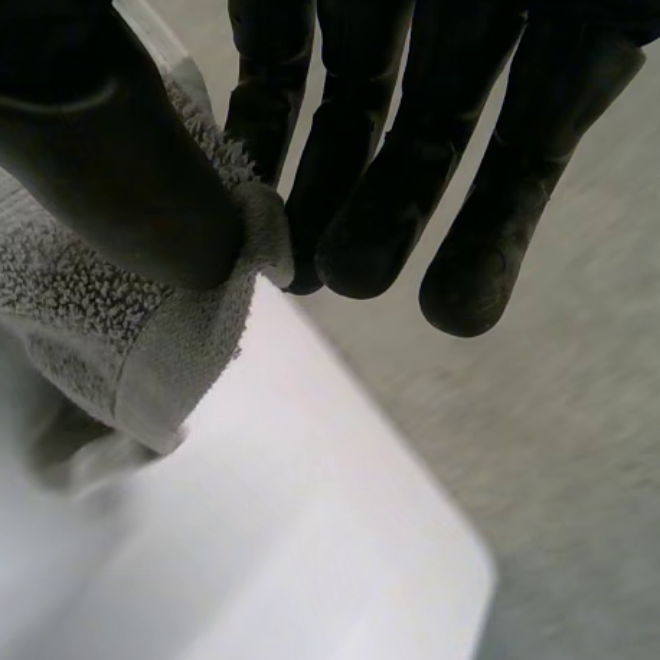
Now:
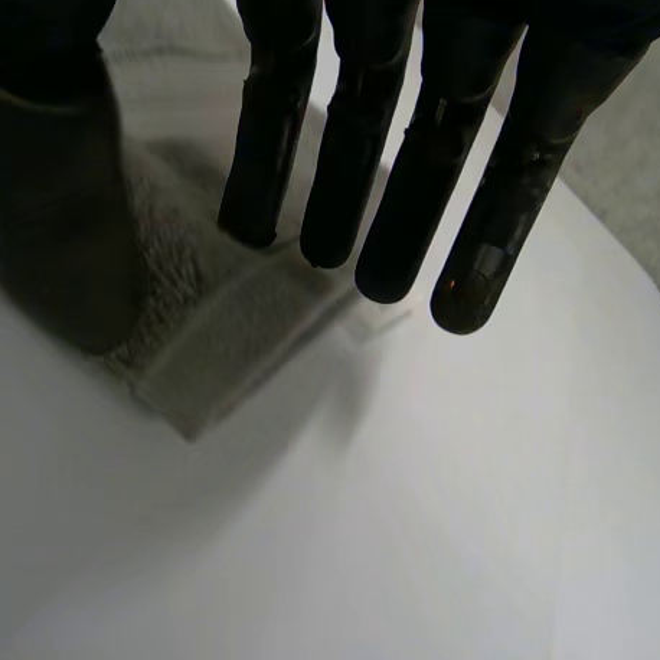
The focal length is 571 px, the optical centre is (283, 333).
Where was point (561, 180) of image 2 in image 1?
[420, 469]
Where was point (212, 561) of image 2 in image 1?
out of view
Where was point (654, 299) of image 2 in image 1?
[482, 580]
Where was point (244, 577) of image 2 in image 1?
out of view
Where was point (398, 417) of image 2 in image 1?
out of view
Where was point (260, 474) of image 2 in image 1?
out of view
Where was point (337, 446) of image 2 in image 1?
out of view
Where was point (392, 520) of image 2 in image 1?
out of view
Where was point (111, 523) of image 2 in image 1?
out of view
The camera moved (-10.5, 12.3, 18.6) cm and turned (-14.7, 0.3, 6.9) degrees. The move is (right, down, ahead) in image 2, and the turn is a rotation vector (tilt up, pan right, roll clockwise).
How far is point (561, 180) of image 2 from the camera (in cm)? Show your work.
In image 1: (420, 469)
Lens distortion: small
Without the rotation = (420, 469) rotated by (14.7, -0.3, -6.9) degrees = (420, 304)
Parallax in x = 420 − 561 = -141 px
Pixels from centre = 420 − 283 = 137 px
Depth = (focal length × move right − pixels from centre × move ahead) ÷ parallax = (571 × (-10.5) − 137 × 18.6) ÷ (-141) = (-5995.5 − 2548.2) ÷ (-141) = -8543.7 ÷ (-141) = 60.6 cm
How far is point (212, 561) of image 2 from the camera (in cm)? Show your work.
In image 1: out of view, so can't triangulate
Depth by eye ≈ 12.7 cm
